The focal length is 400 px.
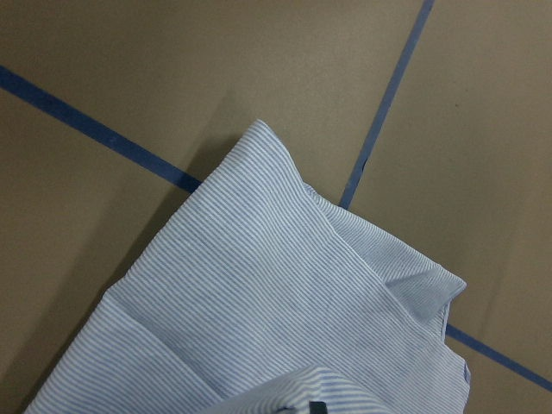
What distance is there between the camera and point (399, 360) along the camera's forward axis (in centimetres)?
32.1

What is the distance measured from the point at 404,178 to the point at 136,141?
0.713 feet

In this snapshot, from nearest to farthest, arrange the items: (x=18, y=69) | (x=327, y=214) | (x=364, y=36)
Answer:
(x=18, y=69), (x=327, y=214), (x=364, y=36)

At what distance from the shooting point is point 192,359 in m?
0.238

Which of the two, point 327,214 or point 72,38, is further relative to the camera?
point 327,214

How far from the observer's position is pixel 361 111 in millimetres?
315

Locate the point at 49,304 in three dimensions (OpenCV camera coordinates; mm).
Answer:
(-123, 51, 218)

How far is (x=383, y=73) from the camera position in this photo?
12.78 inches

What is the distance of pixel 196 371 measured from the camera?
23.8 centimetres

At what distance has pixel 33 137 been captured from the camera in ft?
0.694

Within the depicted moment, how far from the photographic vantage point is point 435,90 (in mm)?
354

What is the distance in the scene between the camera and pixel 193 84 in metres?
0.251

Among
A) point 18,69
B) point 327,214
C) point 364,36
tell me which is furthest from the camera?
point 364,36

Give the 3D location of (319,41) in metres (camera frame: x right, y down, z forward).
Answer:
(0.032, -0.123, 0.295)

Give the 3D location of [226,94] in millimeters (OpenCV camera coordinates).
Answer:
(-33, -75, 262)

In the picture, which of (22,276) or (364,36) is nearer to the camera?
(22,276)

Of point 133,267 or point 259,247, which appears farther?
point 259,247

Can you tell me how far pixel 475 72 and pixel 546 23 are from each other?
0.140 metres

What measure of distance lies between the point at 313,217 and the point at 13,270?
0.573 feet

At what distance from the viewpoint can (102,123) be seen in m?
0.226

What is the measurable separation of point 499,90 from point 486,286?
0.196m

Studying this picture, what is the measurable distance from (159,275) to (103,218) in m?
0.046

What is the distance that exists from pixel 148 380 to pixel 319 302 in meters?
0.119
